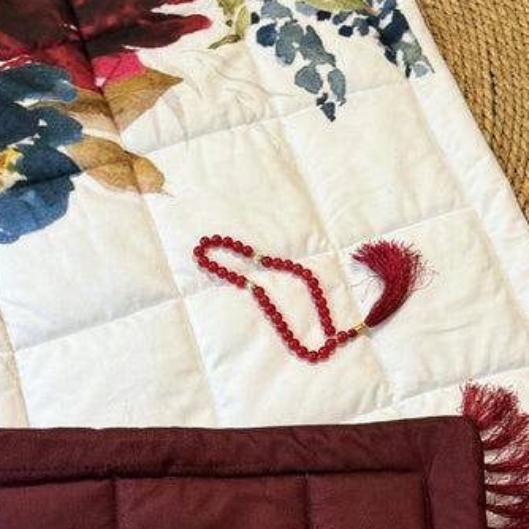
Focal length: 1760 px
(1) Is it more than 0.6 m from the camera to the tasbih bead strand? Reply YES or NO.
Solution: YES
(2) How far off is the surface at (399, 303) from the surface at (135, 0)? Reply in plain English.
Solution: It comes to 0.38 m.
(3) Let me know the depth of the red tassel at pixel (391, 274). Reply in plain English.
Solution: Roughly 1.47 m.
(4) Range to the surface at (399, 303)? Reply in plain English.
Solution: About 1.47 m from the camera.
